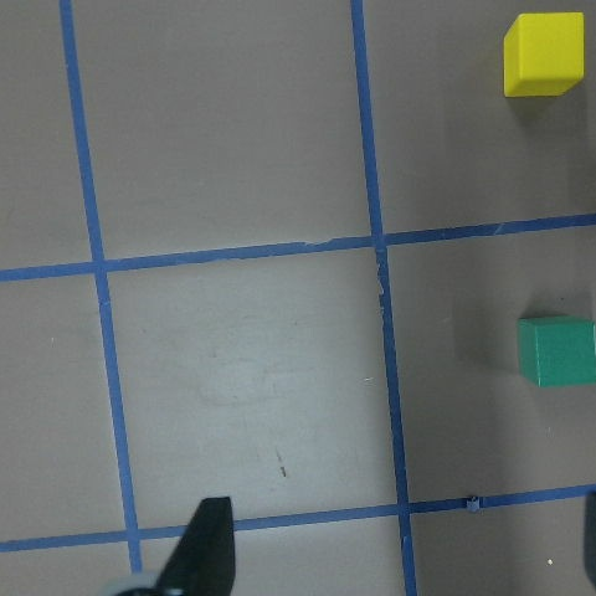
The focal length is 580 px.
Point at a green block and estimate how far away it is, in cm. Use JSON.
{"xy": [559, 356], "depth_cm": 45.0}
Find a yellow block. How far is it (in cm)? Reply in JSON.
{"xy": [545, 42], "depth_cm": 43.0}
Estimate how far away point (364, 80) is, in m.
0.479
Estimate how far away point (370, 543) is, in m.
0.511
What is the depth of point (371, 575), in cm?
51.4
